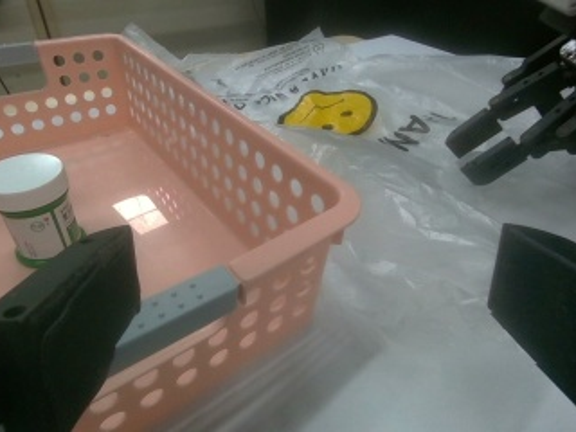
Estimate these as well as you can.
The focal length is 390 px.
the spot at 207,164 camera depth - 254 millimeters
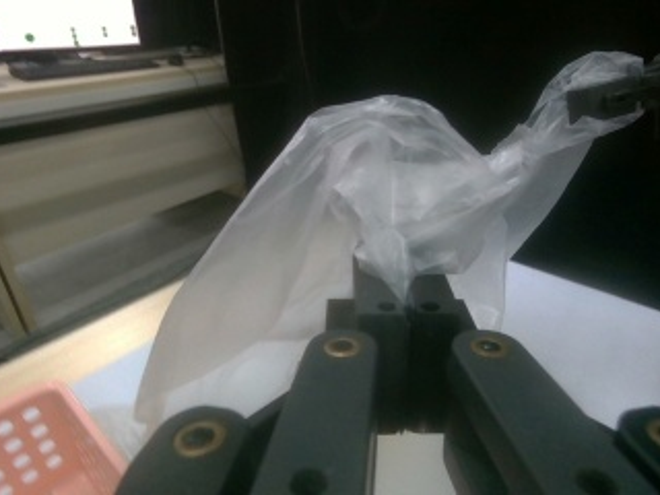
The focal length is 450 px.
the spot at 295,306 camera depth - 146 millimeters
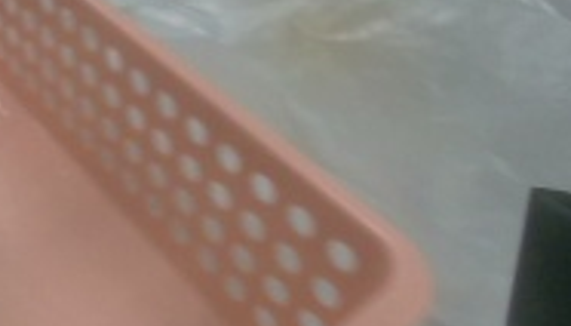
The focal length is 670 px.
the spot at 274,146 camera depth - 188 millimeters
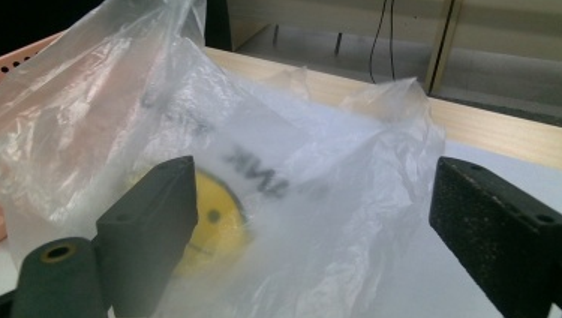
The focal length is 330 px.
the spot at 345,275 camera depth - 247 millimeters
